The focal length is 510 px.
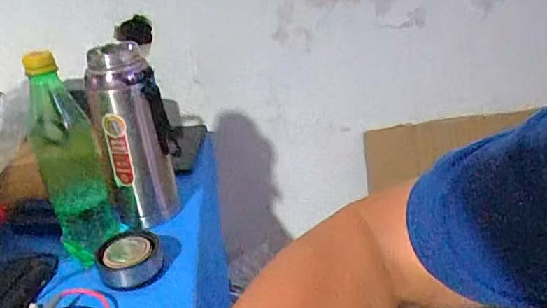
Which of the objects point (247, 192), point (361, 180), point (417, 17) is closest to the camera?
point (417, 17)

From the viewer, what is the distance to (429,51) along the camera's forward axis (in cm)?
101.9

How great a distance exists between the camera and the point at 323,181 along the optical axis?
46.30 inches

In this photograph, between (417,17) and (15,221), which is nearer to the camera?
(15,221)

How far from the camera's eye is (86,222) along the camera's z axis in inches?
22.25

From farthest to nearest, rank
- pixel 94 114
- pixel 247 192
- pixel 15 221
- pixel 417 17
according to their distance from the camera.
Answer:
pixel 247 192, pixel 417 17, pixel 15 221, pixel 94 114

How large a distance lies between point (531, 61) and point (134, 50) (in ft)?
2.871

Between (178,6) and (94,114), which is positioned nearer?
(94,114)

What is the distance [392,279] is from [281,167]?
0.783 meters

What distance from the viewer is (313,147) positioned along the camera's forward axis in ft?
3.594

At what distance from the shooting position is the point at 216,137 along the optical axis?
3.262 ft

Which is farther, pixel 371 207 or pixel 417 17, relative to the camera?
pixel 417 17

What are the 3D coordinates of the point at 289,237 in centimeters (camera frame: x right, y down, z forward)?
(3.9, 20.0, 122.5)

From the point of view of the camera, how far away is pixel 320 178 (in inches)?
45.89

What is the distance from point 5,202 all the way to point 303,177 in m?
0.633

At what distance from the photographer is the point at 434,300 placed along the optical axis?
32.6 cm

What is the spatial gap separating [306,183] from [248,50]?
46.8 cm

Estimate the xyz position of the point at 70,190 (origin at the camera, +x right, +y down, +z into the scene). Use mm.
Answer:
(-225, 40, 567)

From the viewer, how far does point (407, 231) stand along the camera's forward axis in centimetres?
32.5

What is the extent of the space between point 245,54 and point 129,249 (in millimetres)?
343

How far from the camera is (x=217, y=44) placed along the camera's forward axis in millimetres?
742

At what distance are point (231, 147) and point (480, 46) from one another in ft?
1.755

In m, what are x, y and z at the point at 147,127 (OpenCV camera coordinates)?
(-0.148, -0.032, 0.602)
